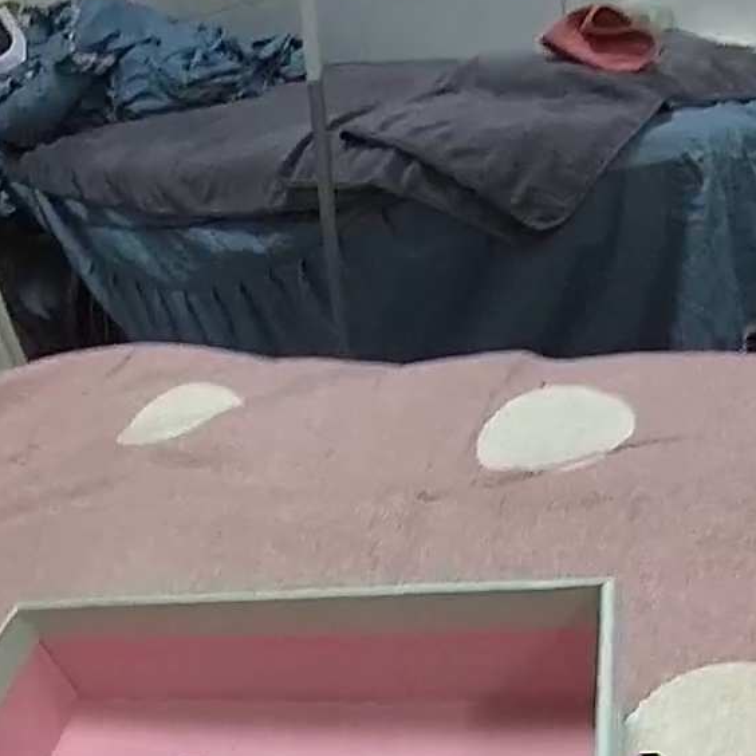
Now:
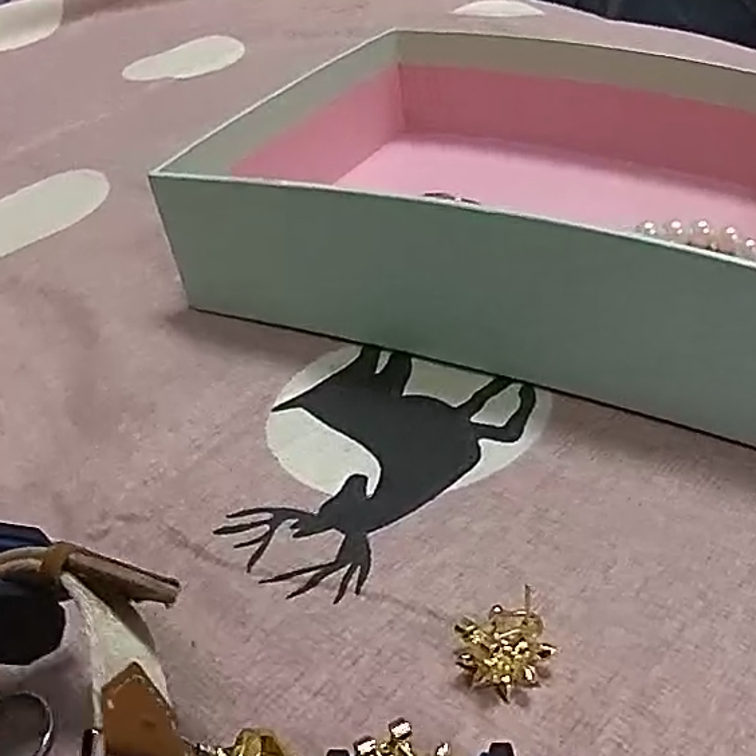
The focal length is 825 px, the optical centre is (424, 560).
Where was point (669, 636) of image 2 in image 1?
out of view
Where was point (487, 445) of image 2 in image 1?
out of view
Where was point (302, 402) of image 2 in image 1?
out of view
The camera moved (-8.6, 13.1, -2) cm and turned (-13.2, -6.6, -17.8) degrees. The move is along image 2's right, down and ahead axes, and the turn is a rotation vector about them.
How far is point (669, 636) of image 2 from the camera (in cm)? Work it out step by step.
Same point in image 1: out of view, so can't triangulate
Estimated depth ≈ 15.1 cm
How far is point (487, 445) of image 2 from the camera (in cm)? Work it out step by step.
Same point in image 1: out of view, so can't triangulate
Estimated depth ≈ 19.1 cm
